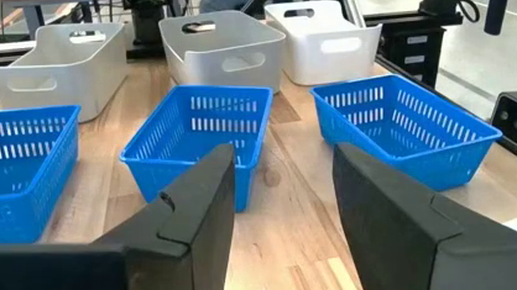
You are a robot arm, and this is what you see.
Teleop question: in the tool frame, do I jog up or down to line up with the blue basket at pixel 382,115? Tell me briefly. You'd move down.
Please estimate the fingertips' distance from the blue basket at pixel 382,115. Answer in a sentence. Measured at the fingertips, my distance to the blue basket at pixel 382,115 is 15.3 in.
